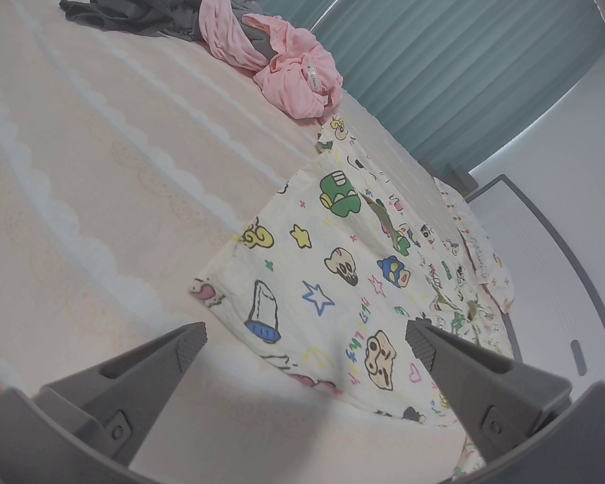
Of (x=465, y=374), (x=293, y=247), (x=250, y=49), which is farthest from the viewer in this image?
(x=250, y=49)

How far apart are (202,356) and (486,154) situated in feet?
6.978

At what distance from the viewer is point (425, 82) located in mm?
1079

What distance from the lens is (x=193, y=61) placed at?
0.712 ft

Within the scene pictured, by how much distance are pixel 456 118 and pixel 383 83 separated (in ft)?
2.032

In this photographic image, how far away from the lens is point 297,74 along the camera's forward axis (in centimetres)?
27.2

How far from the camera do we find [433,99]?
3.745ft

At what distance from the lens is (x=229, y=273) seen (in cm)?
12.0

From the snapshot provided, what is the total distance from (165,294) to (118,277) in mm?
24

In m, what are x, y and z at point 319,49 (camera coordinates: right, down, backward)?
(0.033, -0.371, -0.313)

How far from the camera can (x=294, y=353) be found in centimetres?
11.8

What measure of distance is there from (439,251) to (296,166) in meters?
0.331

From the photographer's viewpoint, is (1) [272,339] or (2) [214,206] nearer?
(1) [272,339]

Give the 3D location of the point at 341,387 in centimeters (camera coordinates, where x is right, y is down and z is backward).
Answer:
(2.4, 9.5, -12.3)

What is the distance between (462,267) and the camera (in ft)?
1.444

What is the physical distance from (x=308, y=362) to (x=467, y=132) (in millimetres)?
1925

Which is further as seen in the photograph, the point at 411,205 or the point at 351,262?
the point at 411,205

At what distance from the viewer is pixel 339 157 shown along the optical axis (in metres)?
0.257

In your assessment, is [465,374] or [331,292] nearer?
[465,374]

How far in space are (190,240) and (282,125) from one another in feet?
0.761

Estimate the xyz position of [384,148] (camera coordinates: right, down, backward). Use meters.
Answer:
(0.300, -0.335, -0.691)

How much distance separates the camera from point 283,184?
201mm

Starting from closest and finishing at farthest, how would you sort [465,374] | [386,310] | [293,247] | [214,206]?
[465,374], [214,206], [293,247], [386,310]
